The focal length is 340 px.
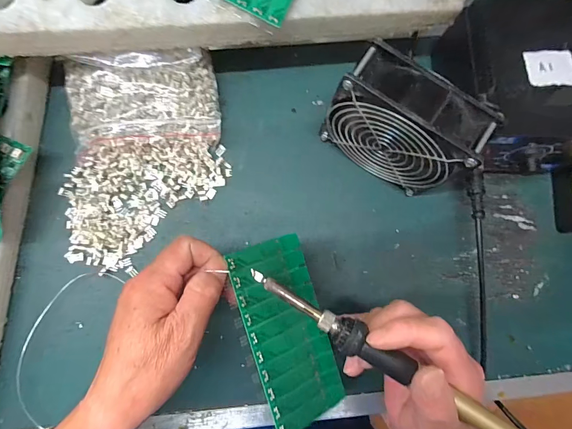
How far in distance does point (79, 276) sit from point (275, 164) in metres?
0.22

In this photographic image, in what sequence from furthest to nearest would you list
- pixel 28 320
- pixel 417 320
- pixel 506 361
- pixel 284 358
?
pixel 506 361, pixel 28 320, pixel 284 358, pixel 417 320

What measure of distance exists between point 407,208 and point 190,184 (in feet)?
0.74

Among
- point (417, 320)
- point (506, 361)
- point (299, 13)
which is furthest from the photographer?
point (506, 361)

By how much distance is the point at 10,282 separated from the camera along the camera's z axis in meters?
0.32

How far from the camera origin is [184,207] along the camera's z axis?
13.54 inches

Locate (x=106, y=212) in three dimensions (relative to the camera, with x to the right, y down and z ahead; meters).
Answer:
(-0.178, -0.002, 0.333)

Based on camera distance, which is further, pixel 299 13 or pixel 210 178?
pixel 210 178

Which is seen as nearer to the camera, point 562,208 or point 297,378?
point 297,378

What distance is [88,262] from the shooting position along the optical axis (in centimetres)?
32.8

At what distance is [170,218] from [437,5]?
308 mm

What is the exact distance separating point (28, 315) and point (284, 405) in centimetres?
25.5

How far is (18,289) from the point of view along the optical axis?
323 mm

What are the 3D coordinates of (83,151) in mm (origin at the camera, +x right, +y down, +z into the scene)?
(-202, -63, 333)

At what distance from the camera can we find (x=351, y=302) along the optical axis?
343mm

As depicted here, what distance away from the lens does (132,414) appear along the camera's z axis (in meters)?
0.20

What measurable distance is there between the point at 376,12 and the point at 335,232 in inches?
7.88

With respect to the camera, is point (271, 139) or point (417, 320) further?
point (271, 139)

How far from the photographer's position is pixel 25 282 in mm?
324

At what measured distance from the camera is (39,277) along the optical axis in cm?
32.3

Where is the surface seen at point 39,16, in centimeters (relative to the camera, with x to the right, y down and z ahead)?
(-19.0, -15.2, 25.7)

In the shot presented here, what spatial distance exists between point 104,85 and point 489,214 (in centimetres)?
40.6

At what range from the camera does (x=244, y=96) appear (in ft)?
1.19
